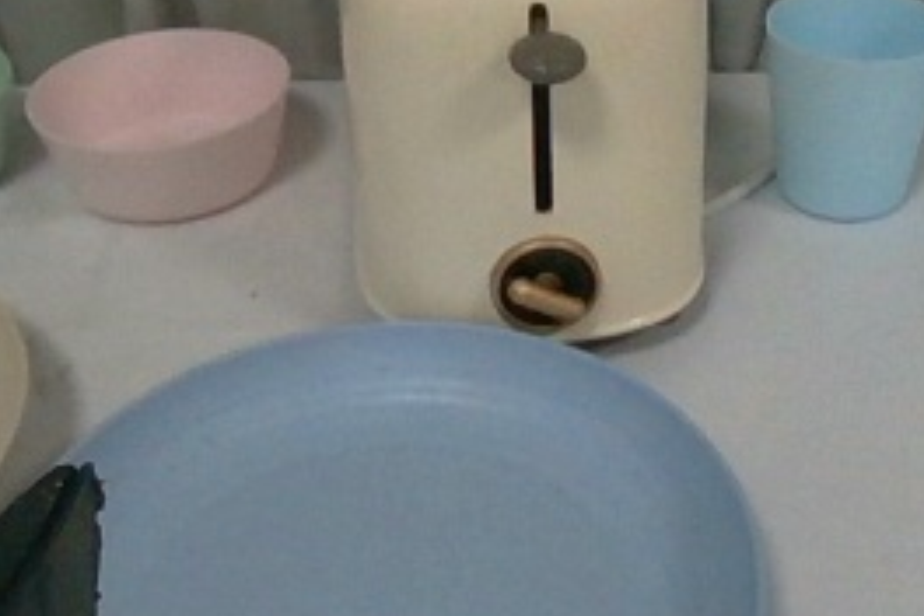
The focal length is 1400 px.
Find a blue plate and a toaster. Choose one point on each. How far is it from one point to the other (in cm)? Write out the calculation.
Blue plate: pixel (439, 607), depth ≈ 42.0 cm
Toaster: pixel (523, 47), depth ≈ 45.1 cm
Offset in the image plane ≈ 17.3 cm
Depth offset = 45.1 − 42.0 = 3.1 cm
Total distance = √(offset in the image plane² + depth offset²) = √(17.3² + 3.1²) = 17.6 cm
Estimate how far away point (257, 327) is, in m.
0.553
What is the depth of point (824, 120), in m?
0.579
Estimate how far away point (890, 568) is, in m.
0.435
